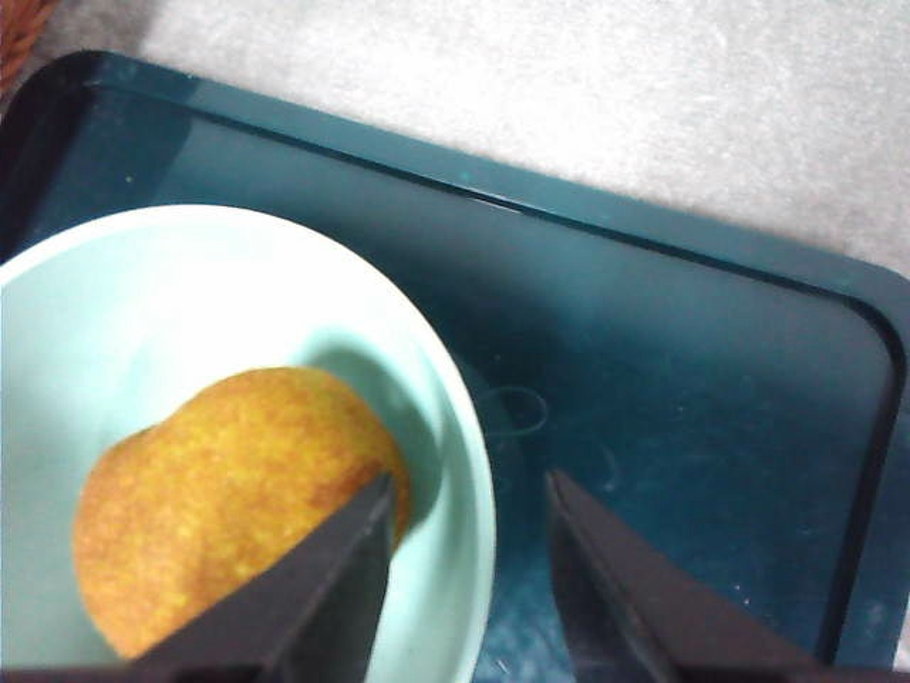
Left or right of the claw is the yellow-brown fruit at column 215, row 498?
left
